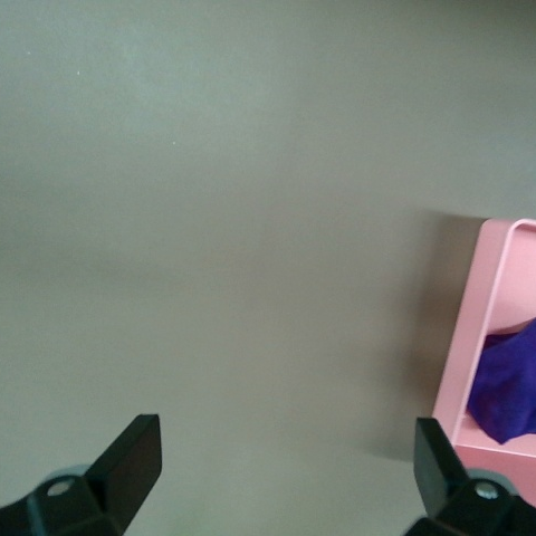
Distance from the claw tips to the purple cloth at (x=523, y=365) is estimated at 43.1 cm.
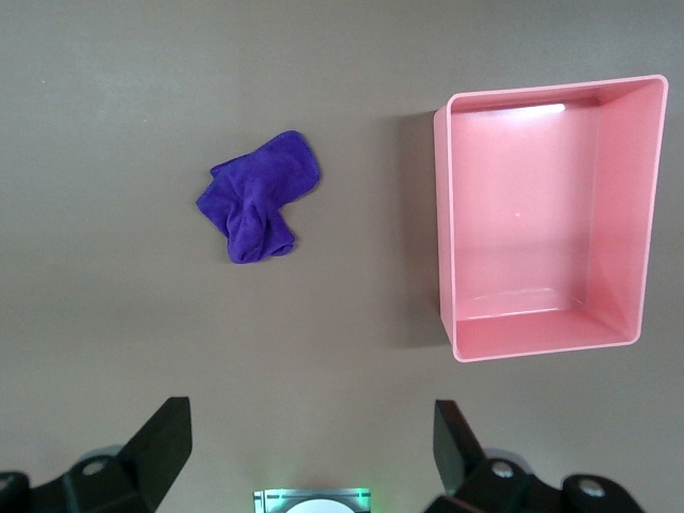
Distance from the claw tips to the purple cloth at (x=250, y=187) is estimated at 40.0 cm.
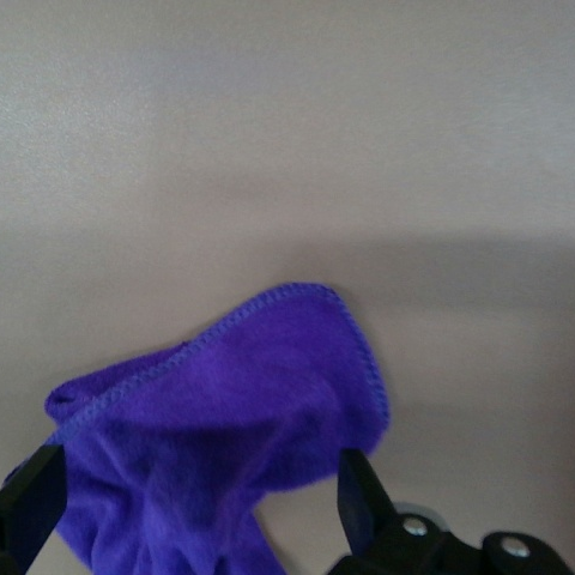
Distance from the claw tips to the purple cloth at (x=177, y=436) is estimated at 1.6 cm.
